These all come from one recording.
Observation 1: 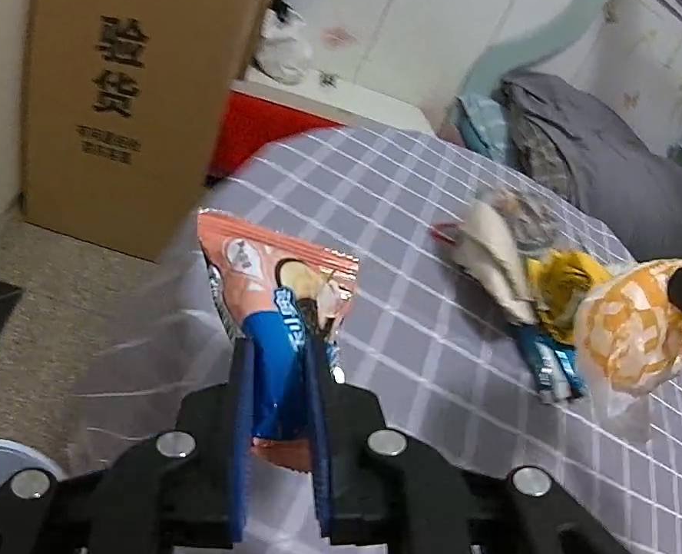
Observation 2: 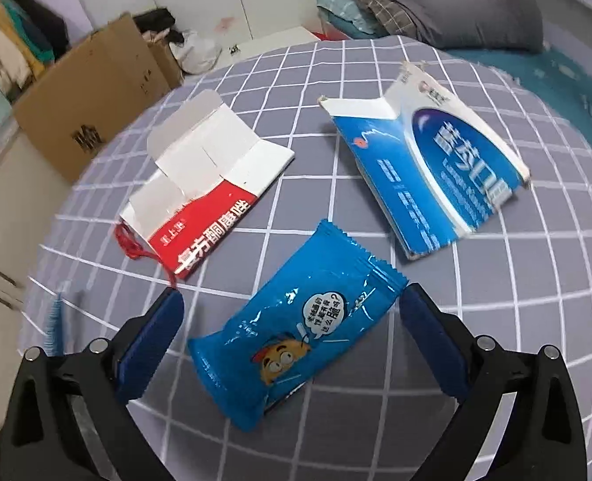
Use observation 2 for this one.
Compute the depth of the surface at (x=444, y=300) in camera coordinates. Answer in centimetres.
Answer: 11.2 cm
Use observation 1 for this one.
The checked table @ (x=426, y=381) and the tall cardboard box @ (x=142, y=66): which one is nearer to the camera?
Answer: the checked table
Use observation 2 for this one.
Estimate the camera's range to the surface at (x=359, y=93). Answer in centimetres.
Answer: 19.7 cm
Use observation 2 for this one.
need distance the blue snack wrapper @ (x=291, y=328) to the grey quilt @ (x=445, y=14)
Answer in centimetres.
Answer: 102.0 cm
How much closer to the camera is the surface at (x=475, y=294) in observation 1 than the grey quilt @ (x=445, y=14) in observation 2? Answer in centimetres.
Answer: 23.3 cm
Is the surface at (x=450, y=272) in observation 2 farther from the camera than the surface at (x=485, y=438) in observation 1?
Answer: nope
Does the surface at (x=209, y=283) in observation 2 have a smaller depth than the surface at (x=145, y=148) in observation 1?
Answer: yep
